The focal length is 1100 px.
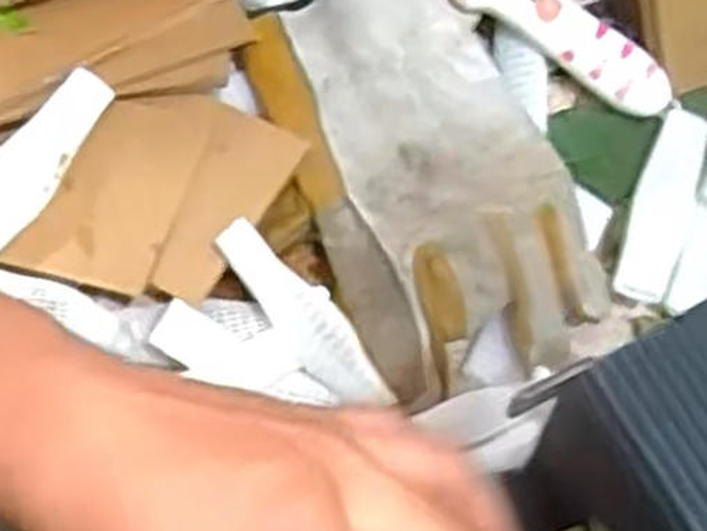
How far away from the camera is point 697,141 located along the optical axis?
462 millimetres

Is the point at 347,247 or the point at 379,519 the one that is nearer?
the point at 379,519

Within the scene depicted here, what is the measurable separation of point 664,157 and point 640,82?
0.115ft

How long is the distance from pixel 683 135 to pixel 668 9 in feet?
0.18

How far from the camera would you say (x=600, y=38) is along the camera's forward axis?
18.43 inches

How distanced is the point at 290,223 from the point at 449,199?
0.06m

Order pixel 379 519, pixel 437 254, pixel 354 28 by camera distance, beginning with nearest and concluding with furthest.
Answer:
pixel 379 519
pixel 437 254
pixel 354 28

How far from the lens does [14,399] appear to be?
0.27m

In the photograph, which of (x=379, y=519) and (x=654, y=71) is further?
(x=654, y=71)

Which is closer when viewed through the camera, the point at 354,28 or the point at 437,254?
the point at 437,254

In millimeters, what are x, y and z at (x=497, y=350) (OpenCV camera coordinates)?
(58, 34, 440)

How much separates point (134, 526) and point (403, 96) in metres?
0.25

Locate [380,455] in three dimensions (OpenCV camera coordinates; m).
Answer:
(0.007, 0.050, 0.290)

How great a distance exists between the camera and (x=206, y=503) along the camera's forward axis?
26.1cm

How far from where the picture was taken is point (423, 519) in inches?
11.21

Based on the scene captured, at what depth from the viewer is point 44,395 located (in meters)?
0.28

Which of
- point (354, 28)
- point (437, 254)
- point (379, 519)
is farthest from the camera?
point (354, 28)

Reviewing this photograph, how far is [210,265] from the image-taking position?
42.2cm

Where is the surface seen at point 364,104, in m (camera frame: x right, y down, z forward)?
(0.004, -0.066, 0.456)

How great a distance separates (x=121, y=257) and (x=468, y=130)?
148mm

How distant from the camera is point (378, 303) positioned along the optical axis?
1.374 feet

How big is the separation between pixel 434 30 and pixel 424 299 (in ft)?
0.39

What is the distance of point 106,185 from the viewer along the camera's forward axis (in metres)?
0.44
